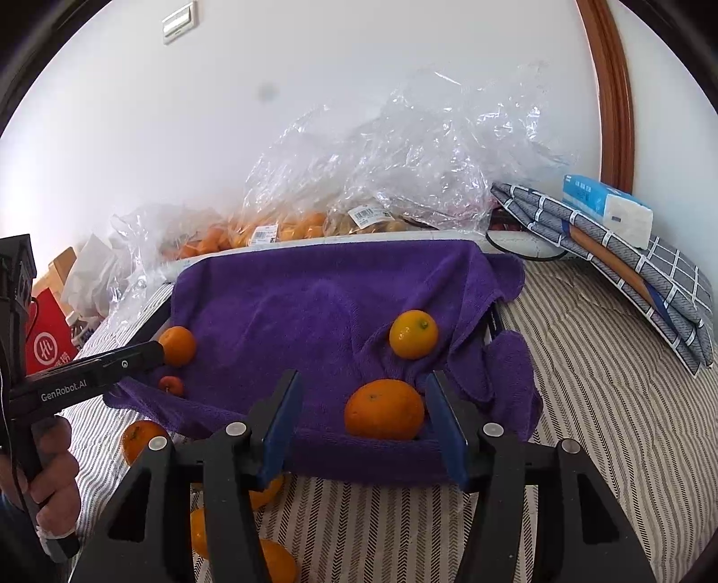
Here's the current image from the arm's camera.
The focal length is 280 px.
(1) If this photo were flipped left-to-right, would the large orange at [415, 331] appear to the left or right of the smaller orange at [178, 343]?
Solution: Left.
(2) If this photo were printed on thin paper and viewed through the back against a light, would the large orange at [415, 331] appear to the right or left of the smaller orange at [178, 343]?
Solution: Left.
